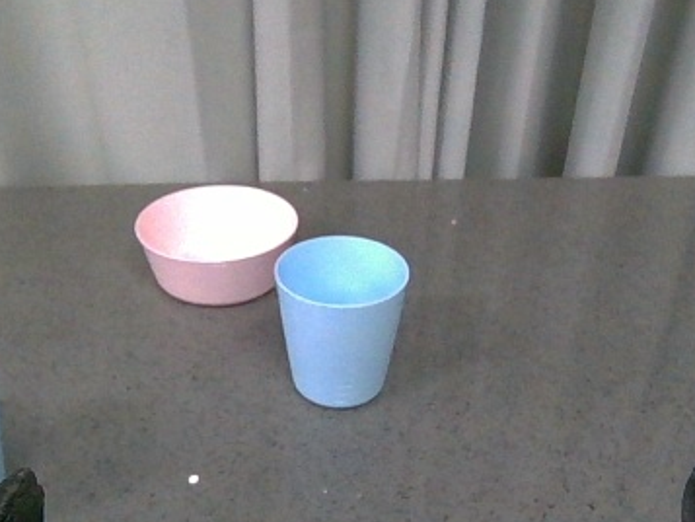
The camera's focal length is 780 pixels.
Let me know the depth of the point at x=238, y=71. 70.0 centimetres
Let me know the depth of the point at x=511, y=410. 46.6 centimetres
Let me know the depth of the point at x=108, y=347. 50.7 centimetres
